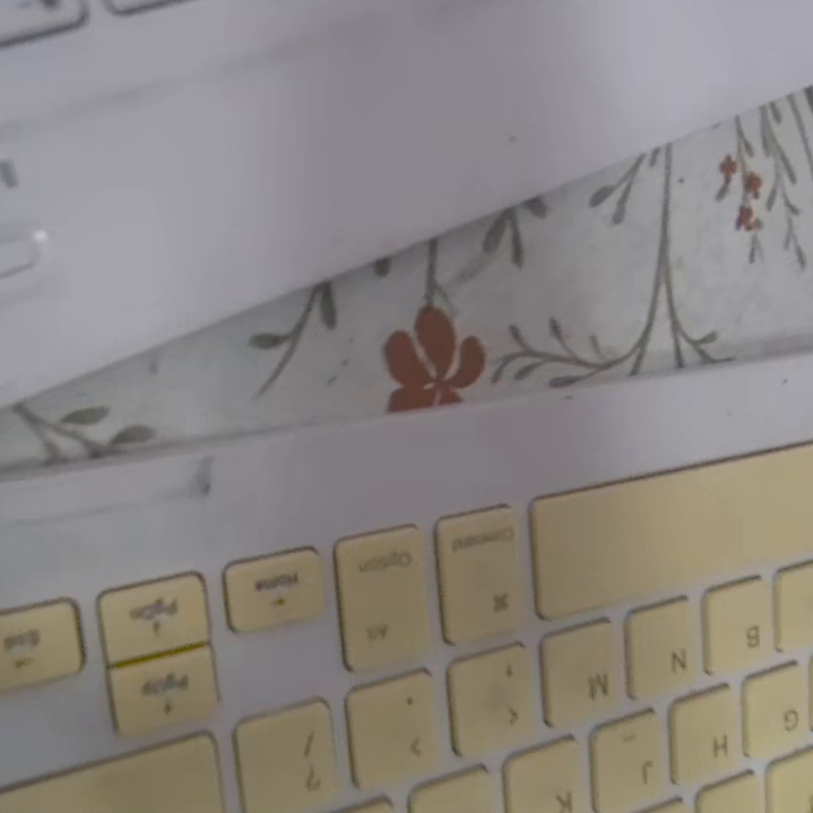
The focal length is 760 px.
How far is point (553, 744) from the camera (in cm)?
12.0
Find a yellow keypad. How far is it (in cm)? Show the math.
Location: (271, 587)
Endpoints: (226, 600), (323, 581)
Size in the image = √((323 - 226)² + (600 - 581)²) = 99 px
Physical size ≈ 1.3 cm
Depth = focal length · physical size / size in the image = 760 · 1.3 / 99 = 10.0 cm
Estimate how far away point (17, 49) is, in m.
0.09
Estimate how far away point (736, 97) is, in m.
0.12
